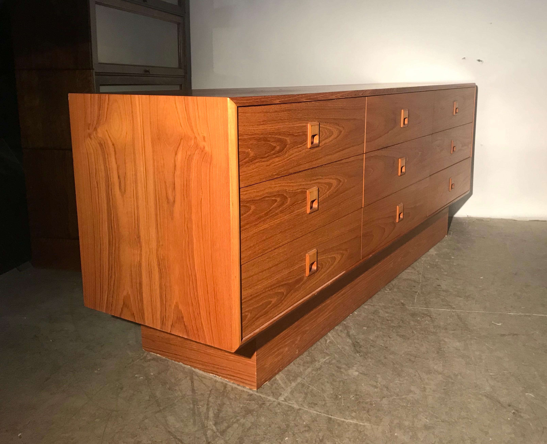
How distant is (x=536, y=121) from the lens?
2.79m

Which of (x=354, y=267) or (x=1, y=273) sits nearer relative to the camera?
(x=354, y=267)

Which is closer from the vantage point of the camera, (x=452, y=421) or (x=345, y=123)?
(x=452, y=421)

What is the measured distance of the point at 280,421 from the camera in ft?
4.03

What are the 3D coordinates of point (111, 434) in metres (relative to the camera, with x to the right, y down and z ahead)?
(-0.35, 0.46, 1.18)

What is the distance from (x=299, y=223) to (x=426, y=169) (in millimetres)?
1014

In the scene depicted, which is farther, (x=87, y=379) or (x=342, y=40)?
(x=342, y=40)

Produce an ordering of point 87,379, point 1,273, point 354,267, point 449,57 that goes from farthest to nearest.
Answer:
point 449,57 → point 1,273 → point 354,267 → point 87,379

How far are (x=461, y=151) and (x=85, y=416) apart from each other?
2047mm

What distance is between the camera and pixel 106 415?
125cm

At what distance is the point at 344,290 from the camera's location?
1746 mm

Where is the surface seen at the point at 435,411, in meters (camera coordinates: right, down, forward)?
(0.37, 0.44, 1.26)

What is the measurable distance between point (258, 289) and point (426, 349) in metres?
0.61

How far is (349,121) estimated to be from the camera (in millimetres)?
1521

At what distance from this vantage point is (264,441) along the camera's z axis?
116 centimetres

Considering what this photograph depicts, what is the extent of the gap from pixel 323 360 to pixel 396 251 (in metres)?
0.75

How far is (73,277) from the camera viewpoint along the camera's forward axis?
212cm

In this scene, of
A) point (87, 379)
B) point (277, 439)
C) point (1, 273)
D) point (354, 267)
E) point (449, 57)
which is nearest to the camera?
point (277, 439)

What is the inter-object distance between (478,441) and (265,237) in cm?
63

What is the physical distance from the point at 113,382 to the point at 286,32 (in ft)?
7.26

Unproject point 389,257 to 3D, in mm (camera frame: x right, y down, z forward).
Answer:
(439, 135, 2066)

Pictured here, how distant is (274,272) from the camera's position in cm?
127

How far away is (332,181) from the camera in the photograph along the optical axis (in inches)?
57.9
